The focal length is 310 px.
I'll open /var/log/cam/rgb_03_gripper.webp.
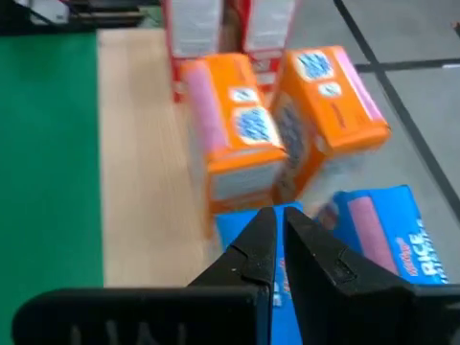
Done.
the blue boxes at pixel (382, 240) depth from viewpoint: 13.2 cm
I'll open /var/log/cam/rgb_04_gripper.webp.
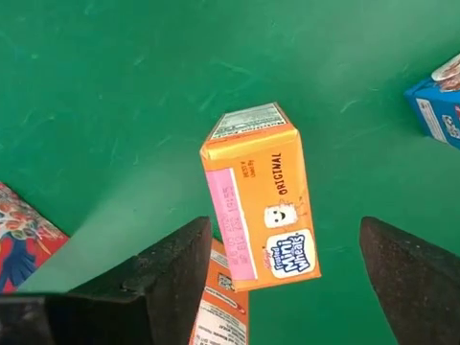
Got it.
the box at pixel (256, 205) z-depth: 13.2 cm
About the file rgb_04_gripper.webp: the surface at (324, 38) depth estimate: 22.1 cm
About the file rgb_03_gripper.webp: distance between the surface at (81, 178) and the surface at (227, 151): 34.3 cm
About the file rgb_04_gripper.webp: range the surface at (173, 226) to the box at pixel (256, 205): 16.0 cm
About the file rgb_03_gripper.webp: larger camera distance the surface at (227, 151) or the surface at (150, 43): the surface at (150, 43)
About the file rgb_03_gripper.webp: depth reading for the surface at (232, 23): 27.4 cm
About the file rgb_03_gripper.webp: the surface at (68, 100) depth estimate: 49.0 cm
